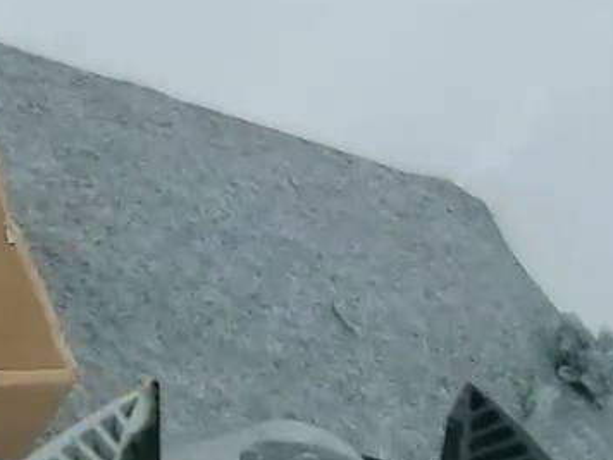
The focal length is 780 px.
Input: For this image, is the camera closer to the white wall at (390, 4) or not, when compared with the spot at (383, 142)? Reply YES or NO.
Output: YES
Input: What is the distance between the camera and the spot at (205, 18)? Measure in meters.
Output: 0.619m
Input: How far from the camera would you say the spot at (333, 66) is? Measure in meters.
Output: 0.713m
